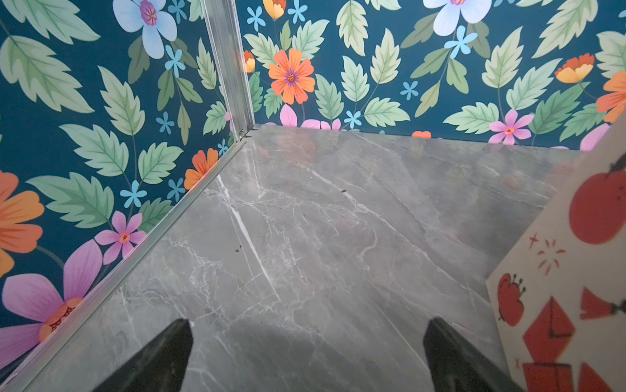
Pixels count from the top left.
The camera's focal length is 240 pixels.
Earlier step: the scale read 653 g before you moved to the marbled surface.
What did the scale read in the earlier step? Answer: 653 g
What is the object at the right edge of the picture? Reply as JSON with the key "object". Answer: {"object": "pale item with red printed drawings"}
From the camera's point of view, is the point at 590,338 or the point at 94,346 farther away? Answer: the point at 94,346
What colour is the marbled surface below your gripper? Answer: The marbled surface is grey with white veins.
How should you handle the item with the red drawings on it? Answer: Grip it gently, without crushing it.
